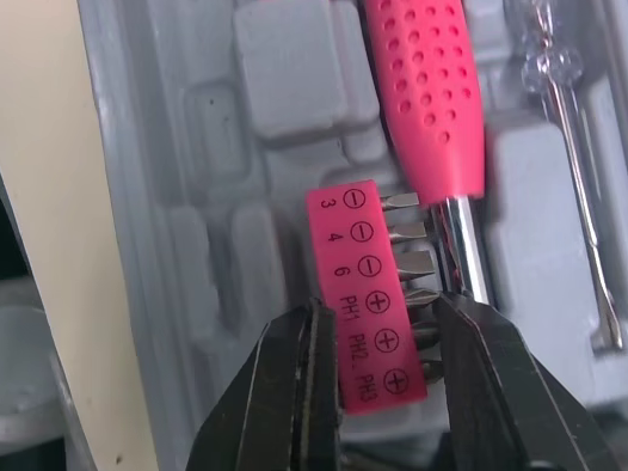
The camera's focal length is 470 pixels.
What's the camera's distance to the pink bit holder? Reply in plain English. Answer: From the viewpoint of this photo, the pink bit holder is 3.7 inches away.
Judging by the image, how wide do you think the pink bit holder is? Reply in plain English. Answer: The breadth of the pink bit holder is about 0.6 inches.
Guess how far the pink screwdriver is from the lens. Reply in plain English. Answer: The camera is separated from the pink screwdriver by 3.9 inches.
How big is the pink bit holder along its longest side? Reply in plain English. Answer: End to end, the pink bit holder spans about 1.8 inches.
